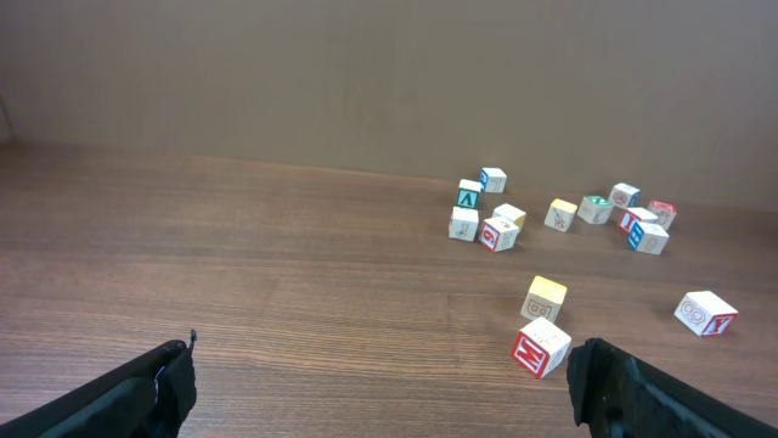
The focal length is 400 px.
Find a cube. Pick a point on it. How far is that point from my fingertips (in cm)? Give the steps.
Where the fingertips would meet: at (385, 360), depth ≈ 9.5 cm
Cube: at (706, 314), depth ≈ 36.5 cm
Forward = object depth − fingertip depth = 36.5 − 9.5 = 27.0 cm
Right of the fingertips ≈ 29.8 cm
Down from the fingertips ≈ 5.4 cm
Total distance = √(forward² + right² + down²) = √(27.0² + 29.8² + 5.4²) = 40.6 cm
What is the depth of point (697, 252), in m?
0.519
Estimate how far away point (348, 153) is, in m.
0.613
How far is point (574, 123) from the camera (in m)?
0.589
